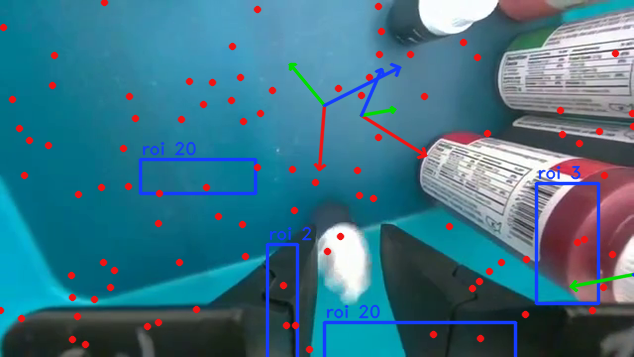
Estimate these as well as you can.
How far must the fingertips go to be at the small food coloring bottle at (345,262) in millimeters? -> 10 mm.
